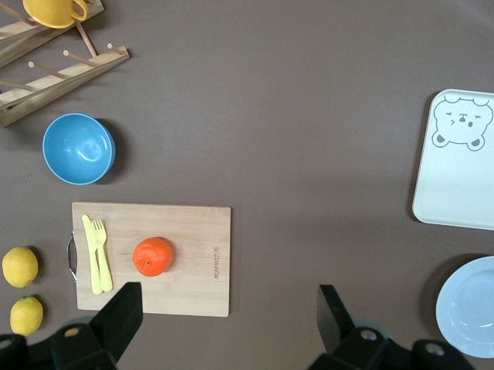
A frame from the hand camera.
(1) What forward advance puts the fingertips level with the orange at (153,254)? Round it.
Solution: 40 centimetres
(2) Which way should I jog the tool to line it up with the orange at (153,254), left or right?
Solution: left
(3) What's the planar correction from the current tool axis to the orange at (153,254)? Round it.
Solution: 17 centimetres to the left, 10 centimetres down
